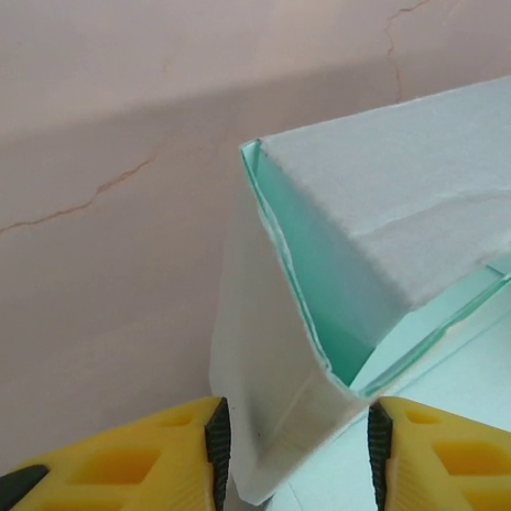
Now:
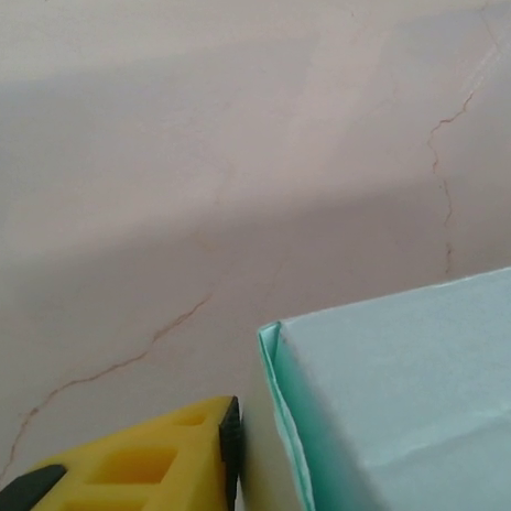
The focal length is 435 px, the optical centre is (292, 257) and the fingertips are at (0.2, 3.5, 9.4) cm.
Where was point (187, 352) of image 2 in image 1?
[131, 204]
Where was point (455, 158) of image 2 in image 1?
[411, 46]
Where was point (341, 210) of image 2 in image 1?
[290, 87]
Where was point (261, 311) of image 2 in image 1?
[206, 169]
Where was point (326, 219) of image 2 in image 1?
[274, 94]
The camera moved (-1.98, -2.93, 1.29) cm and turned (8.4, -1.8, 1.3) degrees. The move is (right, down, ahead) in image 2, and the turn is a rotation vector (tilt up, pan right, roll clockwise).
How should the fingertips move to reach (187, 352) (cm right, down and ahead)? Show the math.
Match in image 1: (131, 204)
Lens distortion: small
Corrected for the turn = (131, 204) rotated by (-8.4, 1.8, -1.3) degrees = (147, 272)
Parallax in y = 272 − 352 = -80 px
Pixels from centre = 272 − 257 = 15 px
Depth = (focal length × move down − pixels from centre × move ahead) / parallax = (435 × (-2.93) − 15 × 1.29) / (-80) = (-1274.55 − 19.35) / (-80) = -1293.9 / (-80) = 16.2 cm
Right of the camera = (x − centre x) × depth / focal length = (187 − 292) × 16.2 / 435 = -3.9 cm
Down from the camera = (y − centre y) × depth / focal length = (352 − 257) × 16.2 / 435 = 3.5 cm
Offset = (right, down, depth) − fingertips = (-3.9, 3.5, 16.2) − (0.2, 3.5, 9.4) = (-4.1, 0.0, 6.8) cm
Would closing now pinch that exact spot? no
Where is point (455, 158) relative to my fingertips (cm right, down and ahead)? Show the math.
Match in image 1: (411, 46)
Lens distortion: small
Corrected for the turn = (411, 46) rotated by (-8.4, 1.8, -1.3) degrees = (415, 116)
Parallax in y = 116 − 158 = -42 px
Pixels from centre = 116 − 257 = -141 px
Depth = (focal length × move down − pixels from centre × move ahead) / parallax = (435 × (-2.93) − (-141) × 1.29) / (-42) = (-1274.55 − (-181.89)) / (-42) = -1092.66 / (-42) = 26.0 cm
Right of the camera = (x − centre x) × depth / focal length = (455 − 292) × 26.0 / 435 = 9.7 cm
Down from the camera = (y − centre y) × depth / focal length = (158 − 257) × 26.0 / 435 = -5.9 cm
Offset = (right, down, depth) − fingertips = (9.7, -5.9, 26.0) − (0.2, 3.5, 9.4) = (9.5, -9.4, 16.6) cm
Would closing now pinch that exact spot? no
